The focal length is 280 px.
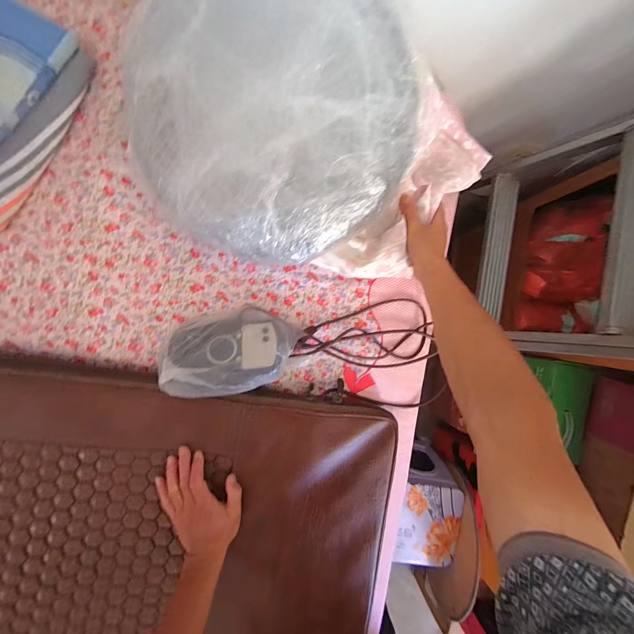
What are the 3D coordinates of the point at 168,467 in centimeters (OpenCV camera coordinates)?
(-25.1, 25.5, 47.3)

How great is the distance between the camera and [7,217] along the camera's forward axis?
46.6cm

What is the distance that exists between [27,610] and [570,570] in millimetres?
758

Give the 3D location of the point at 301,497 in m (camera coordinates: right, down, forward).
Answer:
(-0.028, 0.324, 0.503)

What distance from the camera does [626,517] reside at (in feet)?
1.794

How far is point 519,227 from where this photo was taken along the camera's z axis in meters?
0.833

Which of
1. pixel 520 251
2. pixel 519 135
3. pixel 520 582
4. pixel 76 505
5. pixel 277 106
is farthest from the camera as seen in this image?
pixel 520 251

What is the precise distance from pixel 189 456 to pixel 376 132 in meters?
0.578

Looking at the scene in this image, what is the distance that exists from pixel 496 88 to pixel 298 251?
663 mm

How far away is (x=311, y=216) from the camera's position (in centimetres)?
38.2

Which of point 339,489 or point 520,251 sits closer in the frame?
point 339,489

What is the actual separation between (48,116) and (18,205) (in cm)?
15.4

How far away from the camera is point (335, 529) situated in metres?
0.502

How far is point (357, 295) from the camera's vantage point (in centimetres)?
56.2

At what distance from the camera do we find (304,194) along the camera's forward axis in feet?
1.222

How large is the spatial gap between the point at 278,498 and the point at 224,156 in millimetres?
554

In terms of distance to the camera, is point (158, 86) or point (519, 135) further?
point (519, 135)

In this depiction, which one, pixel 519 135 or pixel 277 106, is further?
pixel 519 135

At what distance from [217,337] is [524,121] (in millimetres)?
866

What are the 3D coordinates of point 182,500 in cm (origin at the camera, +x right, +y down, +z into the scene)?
(-22.2, 30.4, 46.3)

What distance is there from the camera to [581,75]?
570 mm

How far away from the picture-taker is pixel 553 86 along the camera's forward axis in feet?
1.984

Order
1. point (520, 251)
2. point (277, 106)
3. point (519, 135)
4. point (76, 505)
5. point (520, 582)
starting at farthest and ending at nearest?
point (520, 251)
point (519, 135)
point (76, 505)
point (277, 106)
point (520, 582)
